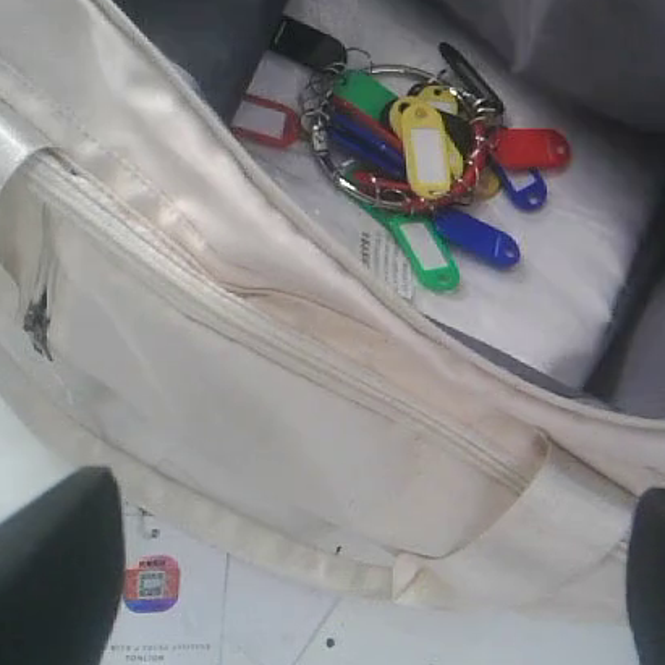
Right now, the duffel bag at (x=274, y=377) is 172 millimeters from the gripper tips.
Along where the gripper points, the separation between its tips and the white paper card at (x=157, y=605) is 211 millimeters.
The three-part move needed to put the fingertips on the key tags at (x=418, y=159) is 20 millimeters right, 14 millimeters up and 280 millimeters forward.
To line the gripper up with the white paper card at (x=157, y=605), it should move 104 millimeters left and 185 millimeters down.
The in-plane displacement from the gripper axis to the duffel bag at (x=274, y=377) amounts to 37 millimeters left and 46 millimeters down.
